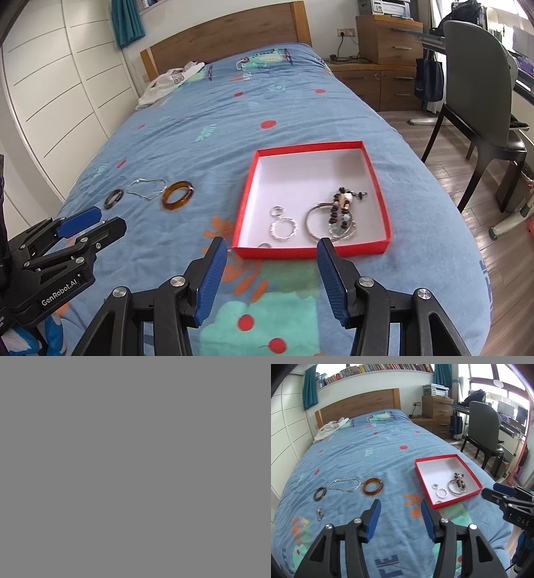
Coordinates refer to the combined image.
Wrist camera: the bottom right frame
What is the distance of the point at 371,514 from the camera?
8.5cm

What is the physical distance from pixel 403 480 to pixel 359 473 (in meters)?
0.20

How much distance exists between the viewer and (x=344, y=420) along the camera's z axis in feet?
3.73

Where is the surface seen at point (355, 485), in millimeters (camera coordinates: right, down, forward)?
(-177, 40, 364)

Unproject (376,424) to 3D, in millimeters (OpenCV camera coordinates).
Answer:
(-287, -580, 1043)

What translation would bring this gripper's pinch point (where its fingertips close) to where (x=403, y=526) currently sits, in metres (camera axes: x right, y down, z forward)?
(0.006, 0.104, 0.115)

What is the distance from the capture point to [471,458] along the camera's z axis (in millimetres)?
1274

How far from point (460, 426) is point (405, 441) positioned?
56.40 inches

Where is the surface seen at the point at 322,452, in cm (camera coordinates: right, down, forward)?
(-67.6, -18.9, 65.8)

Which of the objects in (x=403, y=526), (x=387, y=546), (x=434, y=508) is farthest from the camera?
(x=434, y=508)

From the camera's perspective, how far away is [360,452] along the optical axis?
0.56m

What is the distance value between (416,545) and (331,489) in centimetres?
38.5

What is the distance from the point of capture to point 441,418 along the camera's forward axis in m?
1.51

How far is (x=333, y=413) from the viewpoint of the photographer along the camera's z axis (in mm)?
1218

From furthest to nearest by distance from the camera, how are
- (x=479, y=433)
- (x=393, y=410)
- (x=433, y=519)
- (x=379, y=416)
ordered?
(x=393, y=410), (x=379, y=416), (x=479, y=433), (x=433, y=519)

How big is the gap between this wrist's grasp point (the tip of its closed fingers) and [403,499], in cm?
18.4

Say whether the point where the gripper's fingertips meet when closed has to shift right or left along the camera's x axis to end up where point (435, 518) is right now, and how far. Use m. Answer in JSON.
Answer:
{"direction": "right", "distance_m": 0.030}

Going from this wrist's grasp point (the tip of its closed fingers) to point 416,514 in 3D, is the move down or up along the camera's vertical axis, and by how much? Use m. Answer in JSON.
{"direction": "down", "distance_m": 0.077}

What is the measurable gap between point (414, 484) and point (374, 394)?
1.73 metres

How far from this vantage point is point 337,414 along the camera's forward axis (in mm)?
1265

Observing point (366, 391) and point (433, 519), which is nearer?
point (433, 519)

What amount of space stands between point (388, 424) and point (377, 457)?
27.51 inches

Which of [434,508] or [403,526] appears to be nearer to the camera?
[403,526]

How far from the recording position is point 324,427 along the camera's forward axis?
1.07 metres

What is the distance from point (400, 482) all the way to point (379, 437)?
19.47 inches

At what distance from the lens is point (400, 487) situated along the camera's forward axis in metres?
0.35

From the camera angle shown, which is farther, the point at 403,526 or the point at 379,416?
the point at 379,416
